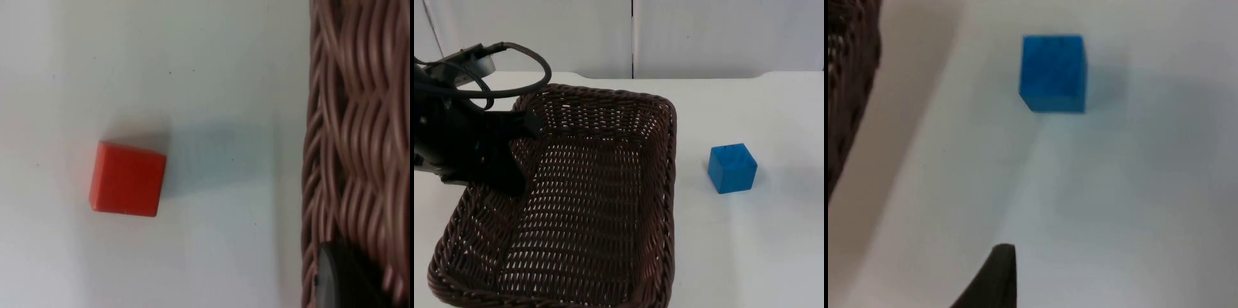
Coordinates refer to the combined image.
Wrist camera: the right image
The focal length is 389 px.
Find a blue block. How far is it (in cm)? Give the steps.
Pixel: (1053, 72)
Edge pixels: (1053, 35), (1053, 112)
Apparent size = 112 - 35 = 77 px
Real size: about 6.1 cm
Distance from the camera = focal length * real size / apparent size = 389 * 6.1 / 77 = 30.8 cm
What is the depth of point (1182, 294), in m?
0.289
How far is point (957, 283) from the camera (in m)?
0.325
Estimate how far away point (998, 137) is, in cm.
34.2
